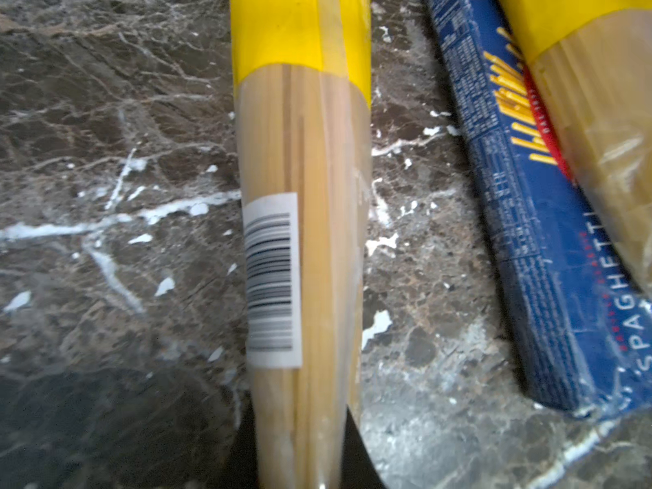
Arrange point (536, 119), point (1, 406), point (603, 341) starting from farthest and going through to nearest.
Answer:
point (536, 119)
point (603, 341)
point (1, 406)

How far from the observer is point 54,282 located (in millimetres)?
103

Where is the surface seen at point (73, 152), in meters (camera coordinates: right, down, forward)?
(-0.117, -0.040, 0.115)

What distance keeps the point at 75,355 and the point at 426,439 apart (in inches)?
6.05

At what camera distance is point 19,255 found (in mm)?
101

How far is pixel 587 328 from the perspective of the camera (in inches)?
5.35

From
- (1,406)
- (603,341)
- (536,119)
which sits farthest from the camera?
(536,119)

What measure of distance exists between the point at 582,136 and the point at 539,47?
0.158 ft

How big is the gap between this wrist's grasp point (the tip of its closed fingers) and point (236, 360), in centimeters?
3.6

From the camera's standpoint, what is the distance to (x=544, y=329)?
0.457 feet

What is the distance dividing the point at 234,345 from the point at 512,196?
0.152 metres

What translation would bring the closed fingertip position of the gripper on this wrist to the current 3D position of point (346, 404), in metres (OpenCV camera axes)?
(0.016, -0.012, -0.027)

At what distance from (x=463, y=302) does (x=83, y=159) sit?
19.9 centimetres

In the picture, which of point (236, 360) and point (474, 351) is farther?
point (474, 351)

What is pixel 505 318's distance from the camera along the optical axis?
6.27 inches

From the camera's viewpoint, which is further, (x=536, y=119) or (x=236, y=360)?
(x=536, y=119)

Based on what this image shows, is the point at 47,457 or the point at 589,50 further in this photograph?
the point at 589,50

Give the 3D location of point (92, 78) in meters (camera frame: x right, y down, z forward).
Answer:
(-0.118, -0.078, 0.124)

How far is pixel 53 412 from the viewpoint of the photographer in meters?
0.095

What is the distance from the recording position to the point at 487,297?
15.9 centimetres

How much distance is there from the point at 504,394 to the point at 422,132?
13.9 centimetres

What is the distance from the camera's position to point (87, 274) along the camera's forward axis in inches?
4.20

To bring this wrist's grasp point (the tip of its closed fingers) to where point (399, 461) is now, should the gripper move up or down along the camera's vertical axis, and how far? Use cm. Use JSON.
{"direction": "down", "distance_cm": 4.1}

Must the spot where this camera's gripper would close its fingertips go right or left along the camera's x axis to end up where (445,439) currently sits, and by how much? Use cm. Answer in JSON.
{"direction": "right", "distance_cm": 6.5}

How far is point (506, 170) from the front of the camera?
0.152 m

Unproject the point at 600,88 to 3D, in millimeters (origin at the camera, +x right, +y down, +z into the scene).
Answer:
(123, -66, 137)

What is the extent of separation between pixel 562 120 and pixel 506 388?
128 millimetres
